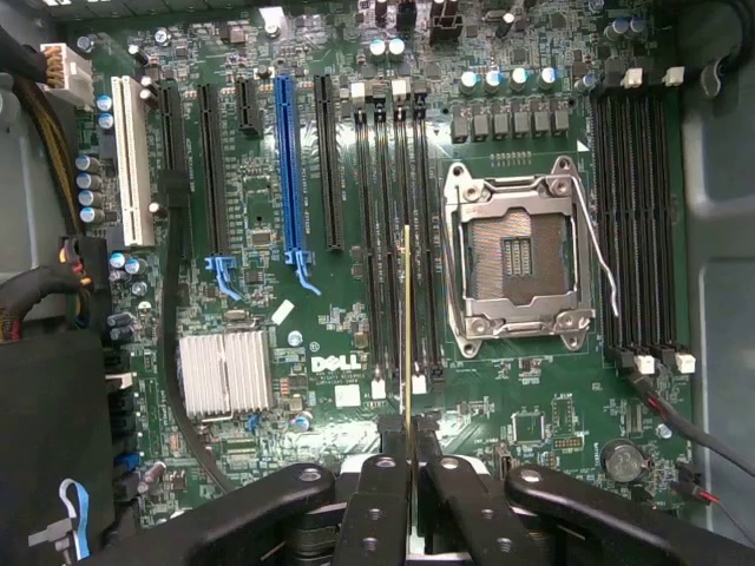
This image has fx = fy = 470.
Q: Could you tell me the width of the heatsink at x=224, y=366?
[A] 4.5 cm
[B] 3.1 cm
A: [A]
Q: What is the true 3D distance from the motherboard at x=362, y=144 to the CPU socket at x=517, y=236?
[A] 16.3 cm
[B] 3.2 cm
[C] 9.5 cm
[D] 5.5 cm
A: [C]
